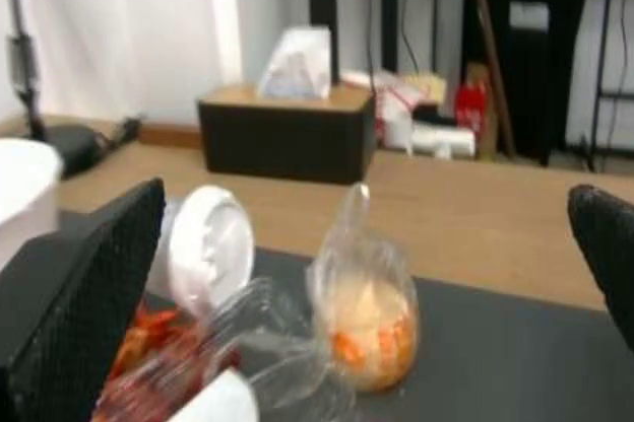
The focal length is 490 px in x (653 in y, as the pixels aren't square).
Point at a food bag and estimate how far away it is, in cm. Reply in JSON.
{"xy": [360, 282], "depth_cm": 37.8}
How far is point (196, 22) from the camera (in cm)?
71.6
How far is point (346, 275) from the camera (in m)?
0.379
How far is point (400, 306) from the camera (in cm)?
38.1
